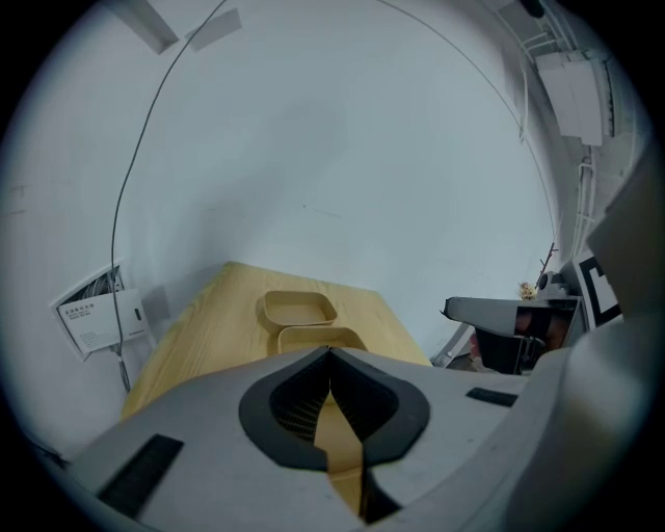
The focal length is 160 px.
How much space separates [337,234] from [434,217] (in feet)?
1.379

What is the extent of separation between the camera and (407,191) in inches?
19.87

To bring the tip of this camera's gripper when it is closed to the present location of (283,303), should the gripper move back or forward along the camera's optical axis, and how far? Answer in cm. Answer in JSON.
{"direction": "forward", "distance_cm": 27.1}

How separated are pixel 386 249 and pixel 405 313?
397 millimetres

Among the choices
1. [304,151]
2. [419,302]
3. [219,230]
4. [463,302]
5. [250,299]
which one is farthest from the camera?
[419,302]

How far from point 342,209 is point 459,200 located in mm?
550

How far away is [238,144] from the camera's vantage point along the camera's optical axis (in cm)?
35.1

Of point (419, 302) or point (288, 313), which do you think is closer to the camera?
point (288, 313)

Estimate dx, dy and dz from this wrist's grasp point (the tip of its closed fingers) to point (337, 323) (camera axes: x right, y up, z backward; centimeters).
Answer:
(0.6, -9.7, -28.6)

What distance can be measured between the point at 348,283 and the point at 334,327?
1.016ft

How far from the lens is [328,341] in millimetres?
323

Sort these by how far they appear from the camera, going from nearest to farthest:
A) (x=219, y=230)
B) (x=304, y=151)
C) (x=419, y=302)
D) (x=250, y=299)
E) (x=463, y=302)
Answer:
(x=463, y=302)
(x=250, y=299)
(x=304, y=151)
(x=219, y=230)
(x=419, y=302)

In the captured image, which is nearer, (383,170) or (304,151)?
(304,151)

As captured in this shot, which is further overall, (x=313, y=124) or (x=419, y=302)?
(x=419, y=302)

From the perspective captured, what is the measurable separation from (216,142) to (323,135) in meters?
0.324

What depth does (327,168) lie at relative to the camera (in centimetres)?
43.4

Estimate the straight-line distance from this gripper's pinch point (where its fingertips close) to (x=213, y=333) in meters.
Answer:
0.275

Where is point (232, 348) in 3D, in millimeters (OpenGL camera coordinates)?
(-177, -147, -233)

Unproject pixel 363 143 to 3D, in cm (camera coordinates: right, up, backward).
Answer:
(9.9, 38.8, -41.8)

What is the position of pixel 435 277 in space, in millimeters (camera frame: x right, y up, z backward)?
(521, -58, -702)

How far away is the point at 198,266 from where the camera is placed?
46.6 centimetres

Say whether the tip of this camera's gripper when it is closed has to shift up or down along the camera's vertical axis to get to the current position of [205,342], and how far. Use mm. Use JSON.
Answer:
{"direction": "down", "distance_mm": 81}

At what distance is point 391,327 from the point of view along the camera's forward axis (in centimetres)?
44.8

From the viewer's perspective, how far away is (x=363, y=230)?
0.535m

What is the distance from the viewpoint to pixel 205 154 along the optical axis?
1.098 ft

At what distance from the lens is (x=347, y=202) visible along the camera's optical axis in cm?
48.6

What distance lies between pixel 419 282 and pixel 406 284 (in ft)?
0.239
